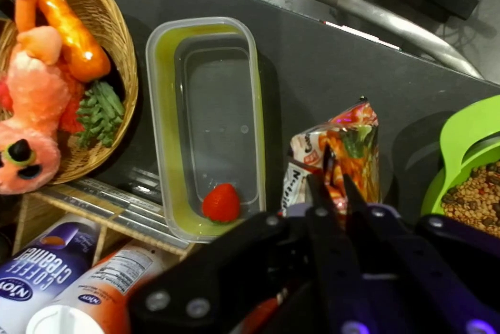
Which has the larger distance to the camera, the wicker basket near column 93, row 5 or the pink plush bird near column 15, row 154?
The wicker basket

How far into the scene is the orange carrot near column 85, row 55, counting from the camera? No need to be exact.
36 cm

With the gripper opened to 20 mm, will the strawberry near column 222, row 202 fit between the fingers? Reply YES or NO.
NO

